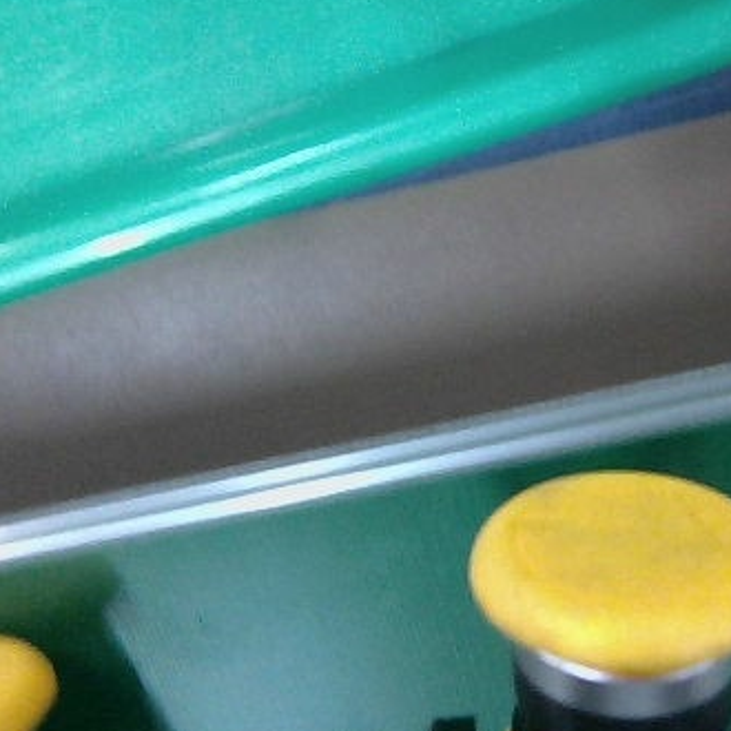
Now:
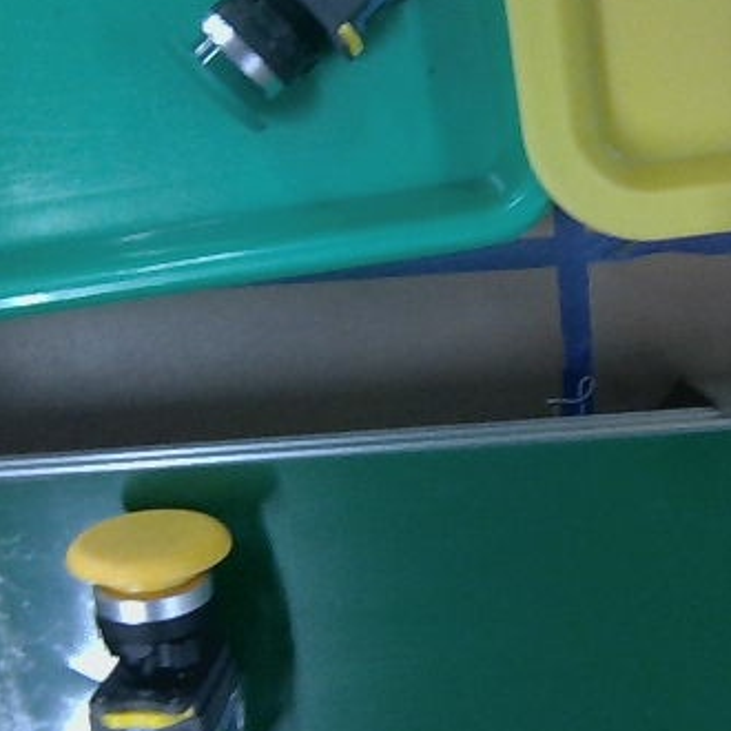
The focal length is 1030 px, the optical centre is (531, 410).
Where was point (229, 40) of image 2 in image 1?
out of view
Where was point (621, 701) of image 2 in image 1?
out of view
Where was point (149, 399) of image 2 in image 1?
[253, 384]
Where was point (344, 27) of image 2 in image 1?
out of view
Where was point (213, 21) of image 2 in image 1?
out of view
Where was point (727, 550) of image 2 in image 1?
out of view
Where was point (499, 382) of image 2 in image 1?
out of view
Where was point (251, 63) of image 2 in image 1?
out of view
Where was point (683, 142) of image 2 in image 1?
out of view
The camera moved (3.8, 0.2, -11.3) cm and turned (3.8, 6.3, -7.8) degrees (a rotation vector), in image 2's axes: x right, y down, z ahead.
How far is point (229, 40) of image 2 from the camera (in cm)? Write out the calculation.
Same point in image 1: out of view, so can't triangulate
Estimated depth ≈ 28.6 cm
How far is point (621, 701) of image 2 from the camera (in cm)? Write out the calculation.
Same point in image 1: out of view, so can't triangulate
Estimated depth ≈ 28.7 cm
